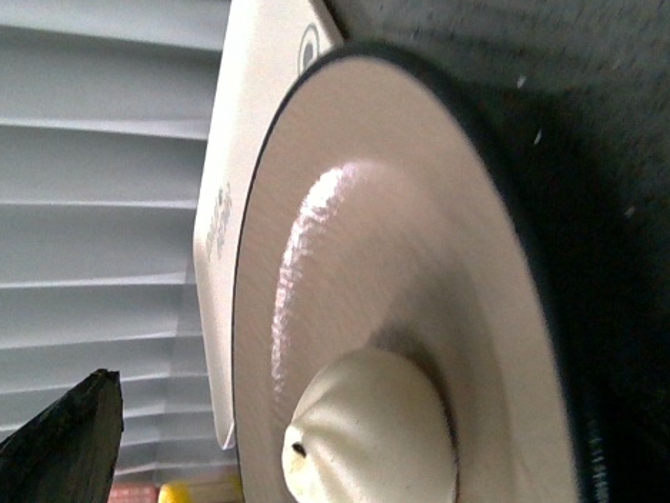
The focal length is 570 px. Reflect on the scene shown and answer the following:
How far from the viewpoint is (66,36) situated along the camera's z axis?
1.810ft

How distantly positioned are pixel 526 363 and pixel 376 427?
58 millimetres

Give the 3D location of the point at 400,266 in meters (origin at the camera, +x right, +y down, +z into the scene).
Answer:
(0.020, 0.005, 0.182)

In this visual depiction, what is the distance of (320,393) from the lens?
0.160 meters

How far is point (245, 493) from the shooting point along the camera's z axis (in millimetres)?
262

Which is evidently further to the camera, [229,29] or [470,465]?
[229,29]

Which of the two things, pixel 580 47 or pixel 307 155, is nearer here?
pixel 580 47

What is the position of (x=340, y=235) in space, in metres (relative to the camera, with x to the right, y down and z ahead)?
(0.002, -0.006, 0.213)

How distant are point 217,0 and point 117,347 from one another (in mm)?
630

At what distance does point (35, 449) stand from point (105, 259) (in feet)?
2.436

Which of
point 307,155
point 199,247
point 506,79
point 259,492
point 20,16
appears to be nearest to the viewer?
point 506,79

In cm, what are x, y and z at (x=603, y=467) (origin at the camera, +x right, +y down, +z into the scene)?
(3.7, 3.0, 8.1)

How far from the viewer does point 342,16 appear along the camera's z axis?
0.292 metres

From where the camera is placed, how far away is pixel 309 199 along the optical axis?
0.217 m

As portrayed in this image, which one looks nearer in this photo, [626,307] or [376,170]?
[626,307]

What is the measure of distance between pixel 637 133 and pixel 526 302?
0.208ft

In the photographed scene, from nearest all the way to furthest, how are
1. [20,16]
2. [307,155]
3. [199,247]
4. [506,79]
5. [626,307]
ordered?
1. [626,307]
2. [506,79]
3. [307,155]
4. [20,16]
5. [199,247]

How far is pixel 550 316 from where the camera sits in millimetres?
86

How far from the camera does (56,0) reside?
491 millimetres

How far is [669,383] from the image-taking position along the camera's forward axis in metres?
0.123

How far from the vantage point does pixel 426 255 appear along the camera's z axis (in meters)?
0.166

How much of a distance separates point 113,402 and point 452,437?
0.311 feet
